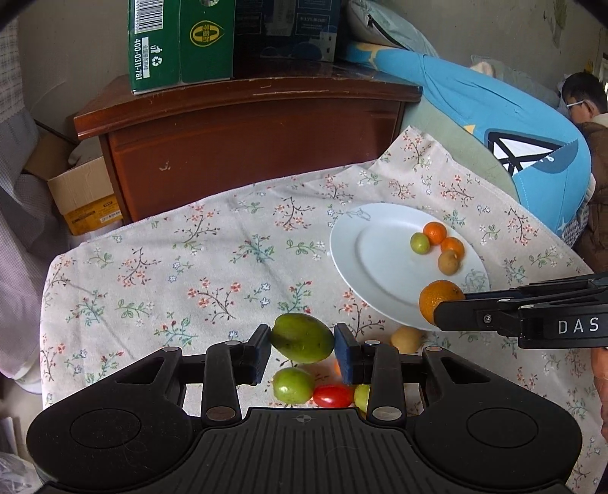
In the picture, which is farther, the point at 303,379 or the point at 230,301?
the point at 230,301

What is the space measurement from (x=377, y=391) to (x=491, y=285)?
0.325m

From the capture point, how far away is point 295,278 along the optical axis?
298 mm

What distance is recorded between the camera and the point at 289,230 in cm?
34.7

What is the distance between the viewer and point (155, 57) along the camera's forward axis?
8.04 inches

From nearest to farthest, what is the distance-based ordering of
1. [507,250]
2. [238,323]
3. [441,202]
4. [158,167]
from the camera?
[238,323], [158,167], [507,250], [441,202]

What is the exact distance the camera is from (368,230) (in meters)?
0.350

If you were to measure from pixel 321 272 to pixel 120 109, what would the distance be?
11.26 inches

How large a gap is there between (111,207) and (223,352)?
0.480 metres

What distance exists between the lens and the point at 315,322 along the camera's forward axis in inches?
6.00

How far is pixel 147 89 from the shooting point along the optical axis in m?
0.226

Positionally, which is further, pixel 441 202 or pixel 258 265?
pixel 441 202

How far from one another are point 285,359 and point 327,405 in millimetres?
56

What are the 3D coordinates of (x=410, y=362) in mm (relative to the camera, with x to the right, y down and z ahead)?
(39, 37, 95)

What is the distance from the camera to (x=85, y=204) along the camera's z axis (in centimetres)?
37.2

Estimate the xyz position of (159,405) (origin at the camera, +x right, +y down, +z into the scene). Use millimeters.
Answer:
(-37, 36, 58)

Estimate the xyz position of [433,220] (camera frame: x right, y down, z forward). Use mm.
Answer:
(185, -61, 378)

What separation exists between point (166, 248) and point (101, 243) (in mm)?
99

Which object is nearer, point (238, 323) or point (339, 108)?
point (238, 323)

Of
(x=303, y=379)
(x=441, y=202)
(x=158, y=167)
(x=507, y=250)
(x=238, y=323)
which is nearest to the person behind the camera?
(x=303, y=379)

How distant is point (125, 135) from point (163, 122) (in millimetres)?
48

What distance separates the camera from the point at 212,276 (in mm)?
290

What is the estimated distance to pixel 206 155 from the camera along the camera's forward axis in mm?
326
